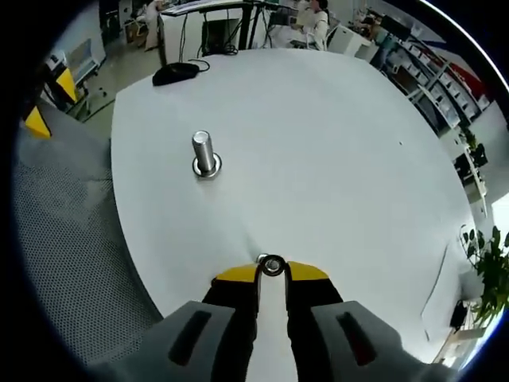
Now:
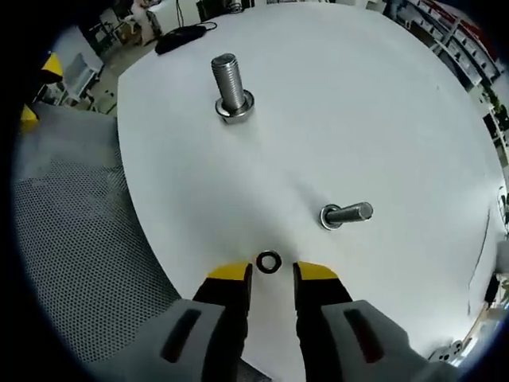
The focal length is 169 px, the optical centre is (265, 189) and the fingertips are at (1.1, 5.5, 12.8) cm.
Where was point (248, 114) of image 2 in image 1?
[216, 174]
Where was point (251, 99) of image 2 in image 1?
[219, 162]
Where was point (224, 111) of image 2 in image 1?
[198, 169]
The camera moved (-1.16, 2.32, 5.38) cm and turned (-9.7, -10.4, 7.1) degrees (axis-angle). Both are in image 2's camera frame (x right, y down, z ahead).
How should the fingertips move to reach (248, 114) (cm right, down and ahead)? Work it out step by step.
Same point in image 1: (216, 174)
Lens distortion: too large to triangulate
Depth ≈ 14.1 cm
Right of the camera ≈ -1.6 cm
Down from the camera ≈ -6.8 cm
Offset = (right, down, depth) - fingertips = (-1.6, -6.8, 14.1) - (1.1, 5.5, 12.8) = (-2.7, -12.3, 1.3) cm
Would closing now pinch that exact spot? no
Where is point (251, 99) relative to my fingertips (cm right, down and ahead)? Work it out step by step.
Same point in image 1: (219, 162)
Lens distortion: too large to triangulate
Depth ≈ 13.7 cm
Right of the camera ≈ -1.3 cm
Down from the camera ≈ -8.2 cm
Offset = (right, down, depth) - fingertips = (-1.3, -8.2, 13.7) - (1.1, 5.5, 12.8) = (-2.4, -13.7, 0.9) cm
Would closing now pinch that exact spot? no
